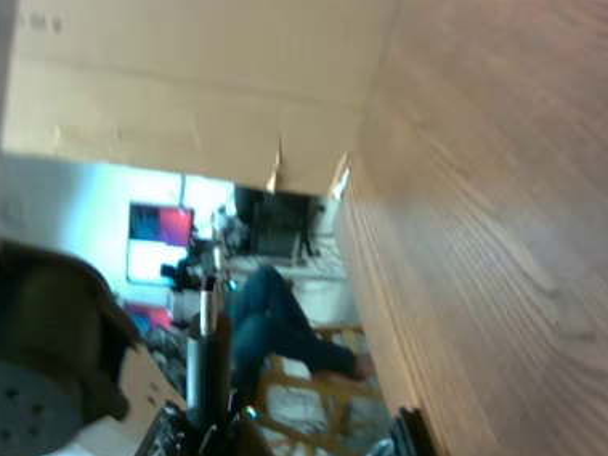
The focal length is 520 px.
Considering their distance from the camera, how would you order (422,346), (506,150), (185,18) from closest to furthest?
(506,150) → (422,346) → (185,18)

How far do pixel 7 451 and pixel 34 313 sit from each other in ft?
0.208

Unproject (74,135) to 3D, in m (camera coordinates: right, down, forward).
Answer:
(-0.352, -0.143, 0.760)

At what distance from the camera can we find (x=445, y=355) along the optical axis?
0.477 metres

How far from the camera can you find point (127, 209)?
11.967ft

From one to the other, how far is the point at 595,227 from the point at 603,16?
5.22 inches

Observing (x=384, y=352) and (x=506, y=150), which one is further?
(x=384, y=352)

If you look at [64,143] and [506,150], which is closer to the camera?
[506,150]

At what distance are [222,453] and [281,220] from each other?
120.92 inches

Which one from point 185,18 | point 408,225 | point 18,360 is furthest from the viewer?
point 185,18

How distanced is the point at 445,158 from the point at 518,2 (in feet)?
0.462

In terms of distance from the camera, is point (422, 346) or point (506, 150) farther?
point (422, 346)

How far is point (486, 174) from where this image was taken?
1.496 ft

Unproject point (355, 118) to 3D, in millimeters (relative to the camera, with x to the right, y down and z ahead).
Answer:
(73, -164, 806)

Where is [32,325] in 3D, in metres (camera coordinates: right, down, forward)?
(-0.125, 0.045, 0.222)

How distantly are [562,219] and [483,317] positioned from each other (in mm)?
103

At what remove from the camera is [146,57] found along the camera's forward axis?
0.713 metres

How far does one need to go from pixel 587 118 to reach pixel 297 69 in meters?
0.463

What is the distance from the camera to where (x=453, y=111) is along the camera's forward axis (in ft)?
1.716

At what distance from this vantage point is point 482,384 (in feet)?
1.385

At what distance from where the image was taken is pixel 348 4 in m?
0.712

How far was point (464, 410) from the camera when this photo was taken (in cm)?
44.0

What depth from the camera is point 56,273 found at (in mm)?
261
